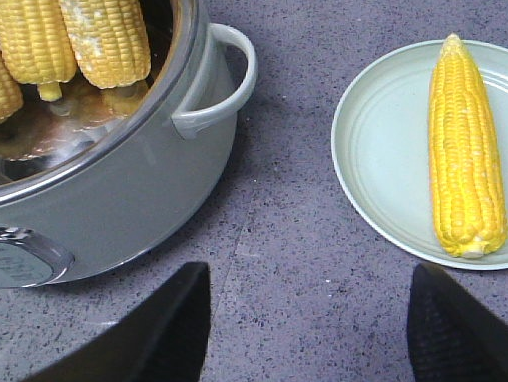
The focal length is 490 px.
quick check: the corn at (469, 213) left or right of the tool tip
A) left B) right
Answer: B) right
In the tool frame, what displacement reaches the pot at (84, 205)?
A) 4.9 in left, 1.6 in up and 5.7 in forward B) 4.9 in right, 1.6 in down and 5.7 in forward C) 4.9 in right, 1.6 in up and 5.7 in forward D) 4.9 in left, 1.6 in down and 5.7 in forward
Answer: D) 4.9 in left, 1.6 in down and 5.7 in forward
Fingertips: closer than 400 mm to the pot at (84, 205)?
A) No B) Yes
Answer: B) Yes
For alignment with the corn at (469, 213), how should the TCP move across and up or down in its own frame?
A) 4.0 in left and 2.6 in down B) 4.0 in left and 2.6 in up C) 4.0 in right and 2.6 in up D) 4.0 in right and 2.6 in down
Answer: D) 4.0 in right and 2.6 in down
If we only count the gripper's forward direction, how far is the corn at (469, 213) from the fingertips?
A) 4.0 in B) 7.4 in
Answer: B) 7.4 in
